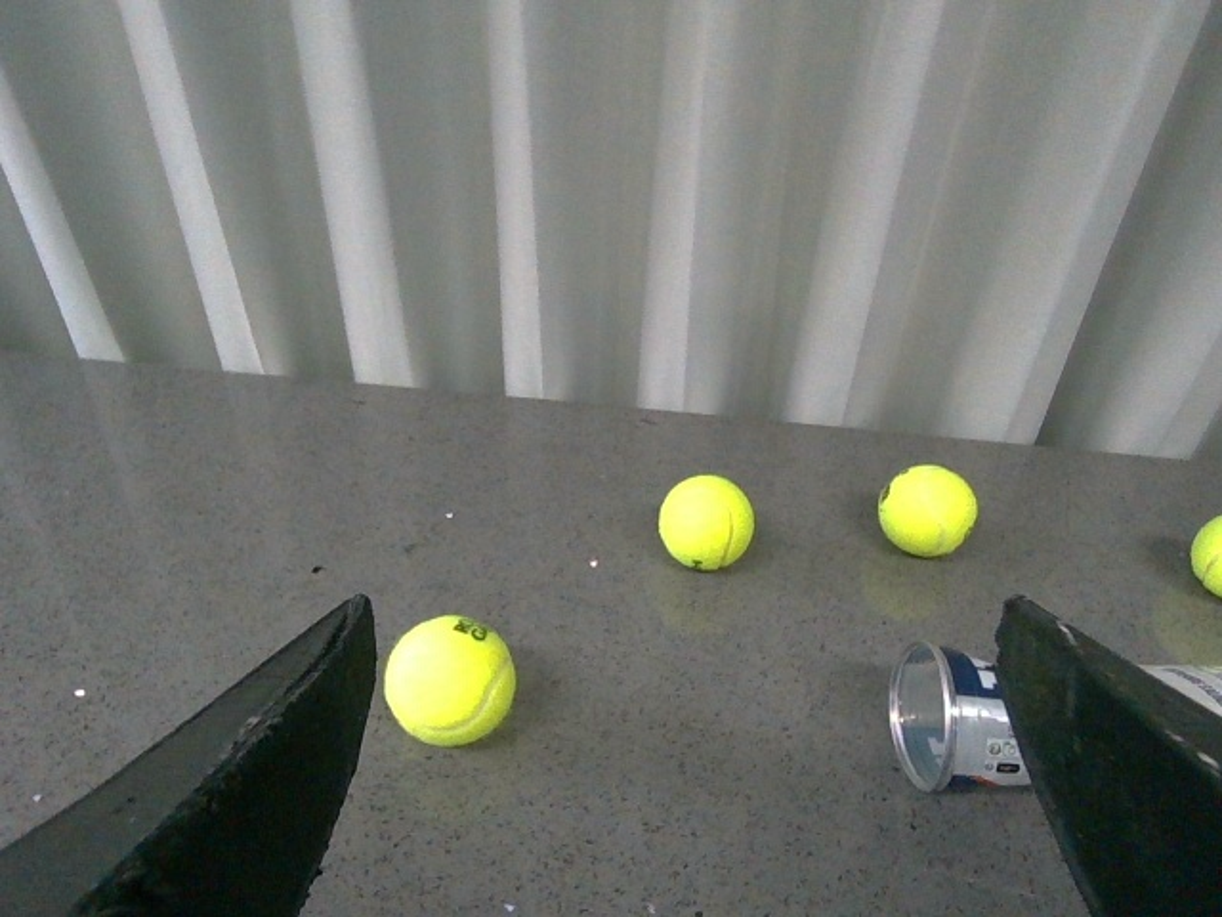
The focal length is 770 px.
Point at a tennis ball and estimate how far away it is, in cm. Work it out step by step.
Location: (451, 679)
Endpoints: (449, 616), (449, 746)
Size in pixels = 746 − 616 = 130 px
Actual size ≈ 6.6 cm
Distance = focal length × actual size / size in pixels = 770 × 6.6 / 130 = 39.1 cm
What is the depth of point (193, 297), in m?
0.771
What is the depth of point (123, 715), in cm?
41.5
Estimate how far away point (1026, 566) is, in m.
0.572
